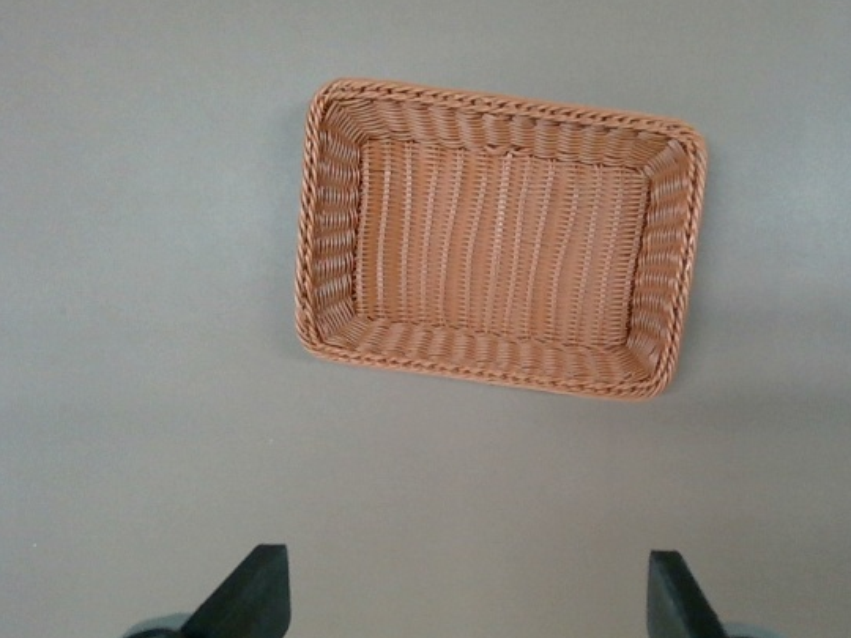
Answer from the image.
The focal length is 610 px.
How far off is the brown wicker basket at pixel (497, 240) from whoever took this picture? A rough figure will do. It's about 59 cm away.
If you measured the brown wicker basket at pixel (497, 240) with a tape, what would you get along its longest side? A rough figure will do. About 34 cm, I think.
Let me know whether the brown wicker basket at pixel (497, 240) exceeds 50 cm in width. True or false? false
